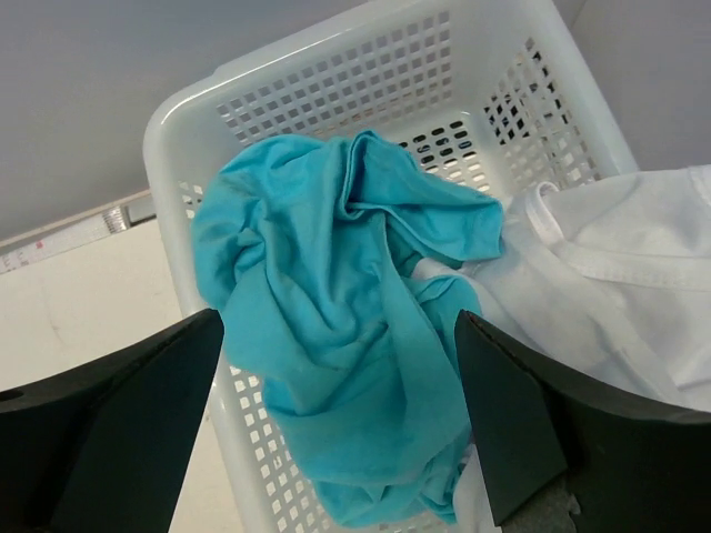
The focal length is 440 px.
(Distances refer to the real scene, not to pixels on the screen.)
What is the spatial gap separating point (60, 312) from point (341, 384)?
300mm

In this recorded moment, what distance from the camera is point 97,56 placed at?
24.0 centimetres

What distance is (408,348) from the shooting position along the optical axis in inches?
9.07

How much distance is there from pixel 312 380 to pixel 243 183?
13.6 cm

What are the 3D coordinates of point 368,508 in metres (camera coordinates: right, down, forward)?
(0.007, 0.131, 0.240)

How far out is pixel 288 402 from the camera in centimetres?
23.6

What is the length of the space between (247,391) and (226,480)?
0.436 ft

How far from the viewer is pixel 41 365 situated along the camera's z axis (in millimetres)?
383

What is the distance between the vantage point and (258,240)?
256mm

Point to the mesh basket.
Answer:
(367, 90)

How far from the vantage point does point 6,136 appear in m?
0.280

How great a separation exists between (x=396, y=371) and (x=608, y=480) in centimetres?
18.1

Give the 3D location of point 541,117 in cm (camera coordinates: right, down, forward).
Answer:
(12.0, -10.1, 27.8)

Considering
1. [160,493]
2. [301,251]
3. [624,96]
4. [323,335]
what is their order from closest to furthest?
[160,493] < [323,335] < [301,251] < [624,96]

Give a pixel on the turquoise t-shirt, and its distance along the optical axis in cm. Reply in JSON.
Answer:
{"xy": [346, 334], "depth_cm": 24.0}

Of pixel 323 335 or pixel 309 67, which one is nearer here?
pixel 323 335

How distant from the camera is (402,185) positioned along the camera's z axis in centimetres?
26.5

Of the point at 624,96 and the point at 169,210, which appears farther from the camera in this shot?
the point at 624,96

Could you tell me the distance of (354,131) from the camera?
1.108 ft
